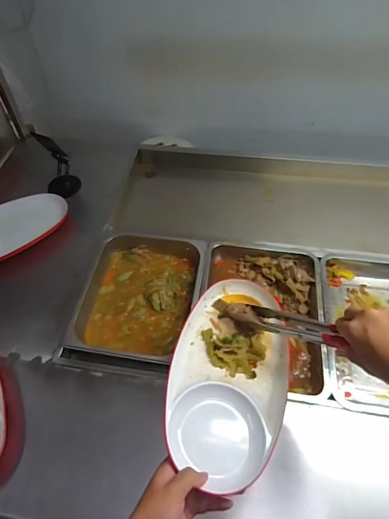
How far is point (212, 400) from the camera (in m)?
0.519
